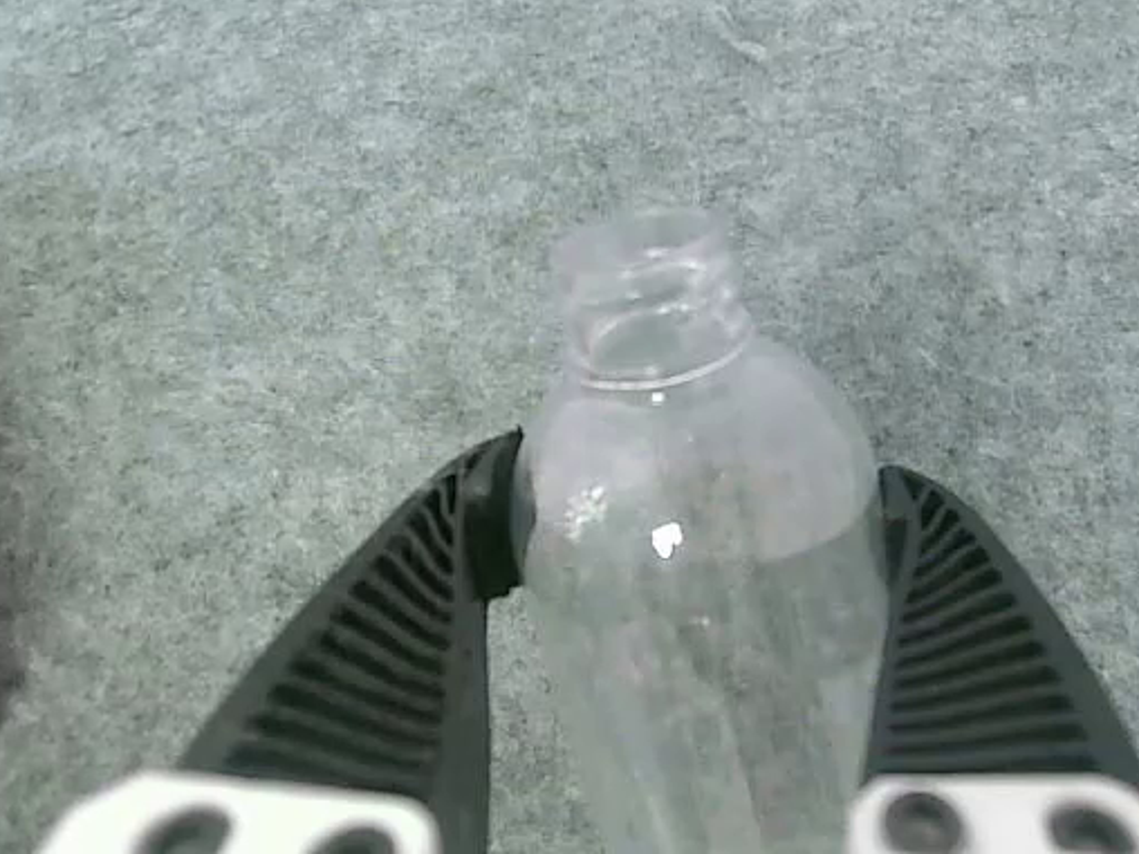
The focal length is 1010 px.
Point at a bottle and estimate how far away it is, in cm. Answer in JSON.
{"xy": [700, 523], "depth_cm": 12.3}
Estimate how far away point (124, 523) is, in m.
0.22
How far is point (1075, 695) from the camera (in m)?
0.09
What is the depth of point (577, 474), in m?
0.13
